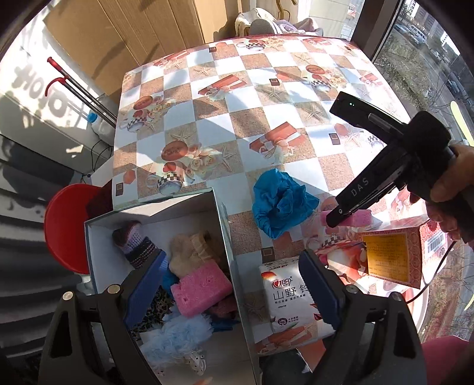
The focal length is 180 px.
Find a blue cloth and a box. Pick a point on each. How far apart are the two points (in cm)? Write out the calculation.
Blue cloth: at (282, 205), depth ≈ 23.7 cm
Box: at (231, 357), depth ≈ 23.0 cm
Gap across the image ≈ 27.4 cm
Depth gap = 23.7 - 23.0 = 0.7 cm
Total distance = √(gap across the image² + depth gap²) = √(27.4² + 0.7²) = 27.4 cm
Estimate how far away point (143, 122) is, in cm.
33.6
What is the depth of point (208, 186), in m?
0.297
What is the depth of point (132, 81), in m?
0.364
